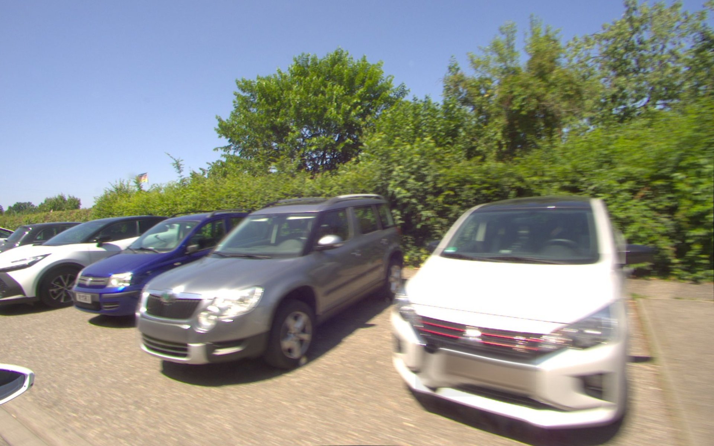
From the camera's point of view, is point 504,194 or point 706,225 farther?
point 504,194

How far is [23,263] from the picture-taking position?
20.7ft

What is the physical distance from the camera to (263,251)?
13.6 ft

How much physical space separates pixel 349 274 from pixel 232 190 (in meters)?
8.52

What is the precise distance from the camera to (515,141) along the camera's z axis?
1046cm

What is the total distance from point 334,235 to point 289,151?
45.4 feet

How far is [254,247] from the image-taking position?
510 cm

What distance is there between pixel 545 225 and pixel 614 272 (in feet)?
8.26

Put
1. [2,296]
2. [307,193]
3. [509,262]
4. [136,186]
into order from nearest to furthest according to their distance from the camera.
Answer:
1. [509,262]
2. [2,296]
3. [307,193]
4. [136,186]

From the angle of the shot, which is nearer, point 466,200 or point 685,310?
point 685,310

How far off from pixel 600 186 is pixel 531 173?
3.99 feet

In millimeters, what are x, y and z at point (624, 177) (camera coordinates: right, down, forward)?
(4435, -834, 6071)

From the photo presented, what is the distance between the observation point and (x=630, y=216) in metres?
5.88

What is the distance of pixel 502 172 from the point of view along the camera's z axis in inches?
314

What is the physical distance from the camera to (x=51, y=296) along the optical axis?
6.50 metres

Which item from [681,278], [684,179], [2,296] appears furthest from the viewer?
[2,296]

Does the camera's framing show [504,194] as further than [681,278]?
Yes

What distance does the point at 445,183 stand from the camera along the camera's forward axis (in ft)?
25.9

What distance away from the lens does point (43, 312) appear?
624 centimetres

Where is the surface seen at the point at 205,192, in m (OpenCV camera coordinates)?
(-5.41, -1.29, 13.00)

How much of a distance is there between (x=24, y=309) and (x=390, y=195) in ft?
24.1

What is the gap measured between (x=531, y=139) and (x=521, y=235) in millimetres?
5967

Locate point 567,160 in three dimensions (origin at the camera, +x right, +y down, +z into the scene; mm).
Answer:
(4345, -1384, 7566)
